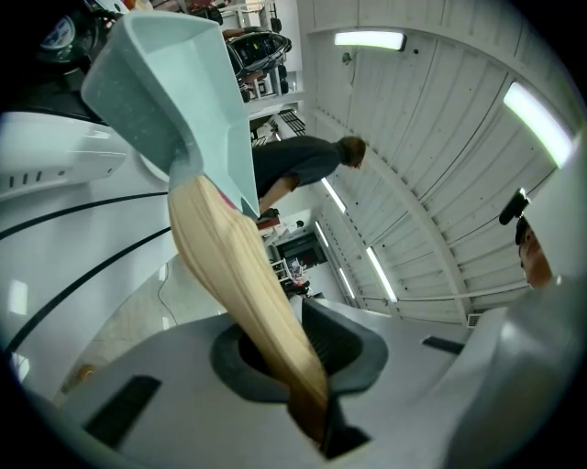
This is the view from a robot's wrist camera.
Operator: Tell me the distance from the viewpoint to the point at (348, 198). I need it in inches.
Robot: The point at (348, 198) sits about 134.2in away.
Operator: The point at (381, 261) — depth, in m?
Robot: Somewhere near 2.903m.
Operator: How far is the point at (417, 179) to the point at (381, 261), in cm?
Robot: Approximately 206.4cm.
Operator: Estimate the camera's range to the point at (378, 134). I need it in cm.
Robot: Estimated at 169.6cm.
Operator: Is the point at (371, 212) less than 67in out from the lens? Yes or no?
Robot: No
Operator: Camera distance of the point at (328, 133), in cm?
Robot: Roughly 289.5cm from the viewpoint.
